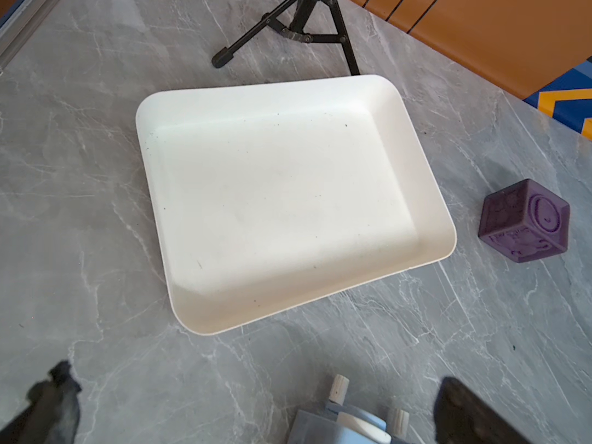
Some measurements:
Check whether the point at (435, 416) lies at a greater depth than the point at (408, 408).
No.
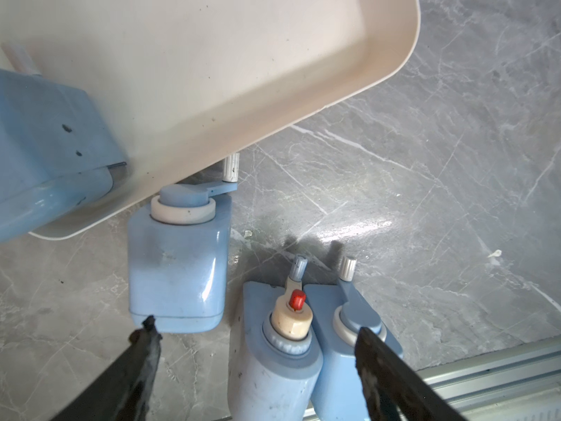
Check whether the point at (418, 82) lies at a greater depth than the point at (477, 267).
No.
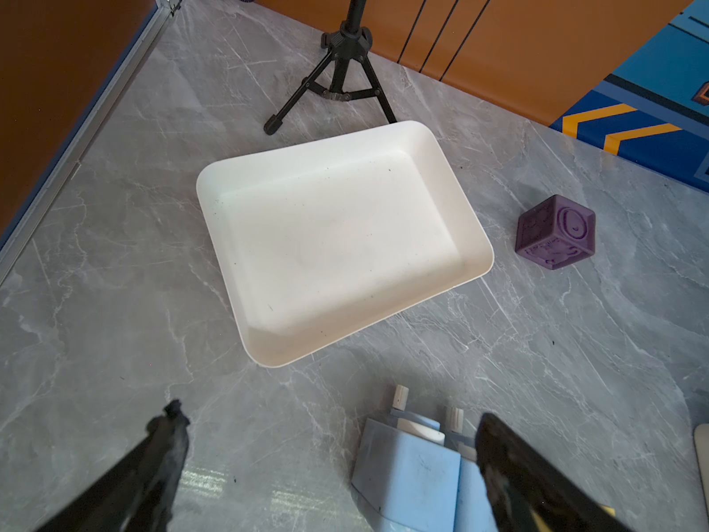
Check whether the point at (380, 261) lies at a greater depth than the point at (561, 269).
No.
